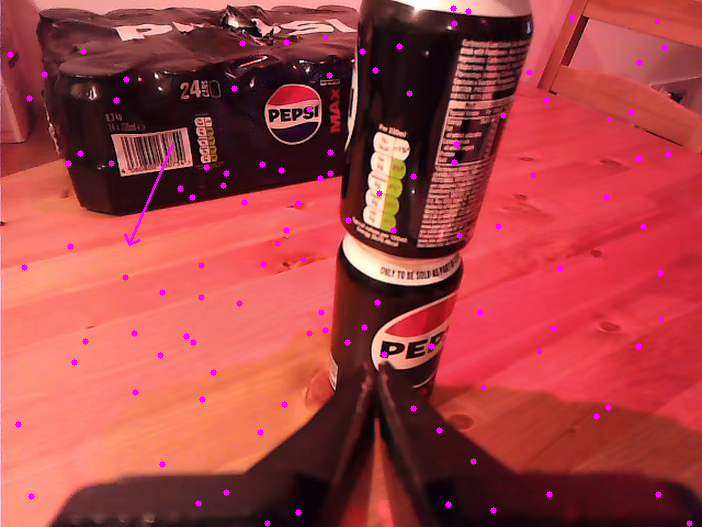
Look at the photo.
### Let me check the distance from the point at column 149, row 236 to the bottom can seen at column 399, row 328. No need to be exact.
28 centimeters

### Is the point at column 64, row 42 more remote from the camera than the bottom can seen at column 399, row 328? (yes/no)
Yes

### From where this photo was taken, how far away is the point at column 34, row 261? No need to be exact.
38 centimeters

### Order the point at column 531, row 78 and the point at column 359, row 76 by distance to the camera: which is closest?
The point at column 359, row 76

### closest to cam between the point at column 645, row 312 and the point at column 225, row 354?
The point at column 225, row 354

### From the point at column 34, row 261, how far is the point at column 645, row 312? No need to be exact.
48 centimeters

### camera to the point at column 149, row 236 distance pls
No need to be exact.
42 centimeters

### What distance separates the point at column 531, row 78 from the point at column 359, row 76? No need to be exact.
97 centimeters

